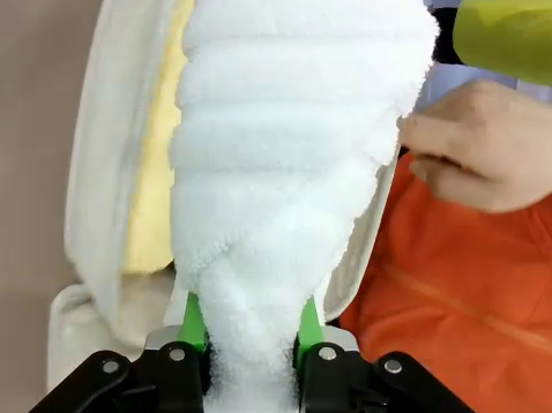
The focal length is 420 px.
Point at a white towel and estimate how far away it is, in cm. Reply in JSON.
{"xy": [310, 42], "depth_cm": 10.5}
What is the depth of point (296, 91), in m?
0.107
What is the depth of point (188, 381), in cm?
9.3
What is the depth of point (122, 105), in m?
0.233
